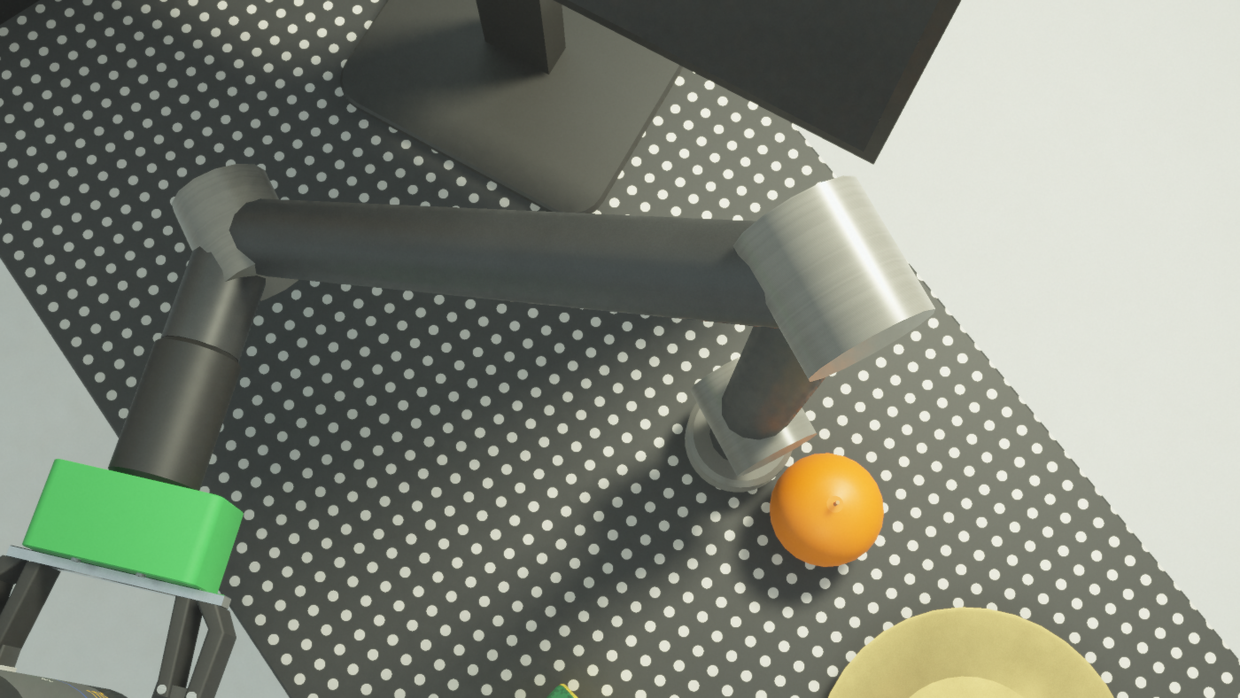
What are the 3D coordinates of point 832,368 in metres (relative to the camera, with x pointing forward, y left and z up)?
(0.478, -0.082, -0.007)

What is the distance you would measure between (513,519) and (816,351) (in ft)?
1.426

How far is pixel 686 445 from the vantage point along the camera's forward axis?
2.773 ft

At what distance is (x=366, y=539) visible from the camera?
2.789 ft

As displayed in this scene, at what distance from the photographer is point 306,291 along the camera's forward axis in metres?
0.890

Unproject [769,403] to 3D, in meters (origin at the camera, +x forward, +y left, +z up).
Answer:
(0.624, -0.075, -0.027)

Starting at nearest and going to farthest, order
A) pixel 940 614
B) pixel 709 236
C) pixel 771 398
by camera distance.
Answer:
1. pixel 709 236
2. pixel 771 398
3. pixel 940 614

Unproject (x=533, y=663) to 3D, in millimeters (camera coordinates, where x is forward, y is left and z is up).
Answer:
(831, 58, -211)

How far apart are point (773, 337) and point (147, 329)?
1.770 feet

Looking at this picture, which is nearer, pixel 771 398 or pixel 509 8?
pixel 771 398

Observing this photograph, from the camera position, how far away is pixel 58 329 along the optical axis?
34.81 inches

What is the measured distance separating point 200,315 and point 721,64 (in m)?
0.330

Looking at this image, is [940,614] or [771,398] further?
[940,614]

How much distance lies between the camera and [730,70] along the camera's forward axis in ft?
2.418

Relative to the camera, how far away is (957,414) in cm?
87.0

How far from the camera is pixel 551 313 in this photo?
2.909 ft

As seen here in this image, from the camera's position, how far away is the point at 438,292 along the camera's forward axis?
1.961ft

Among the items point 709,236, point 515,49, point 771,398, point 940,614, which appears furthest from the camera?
point 515,49

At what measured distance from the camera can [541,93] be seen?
915 mm

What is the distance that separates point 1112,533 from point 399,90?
59.5 cm

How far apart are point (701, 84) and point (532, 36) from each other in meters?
0.136

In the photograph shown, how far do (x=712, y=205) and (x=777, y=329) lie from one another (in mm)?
405

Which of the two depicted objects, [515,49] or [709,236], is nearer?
[709,236]
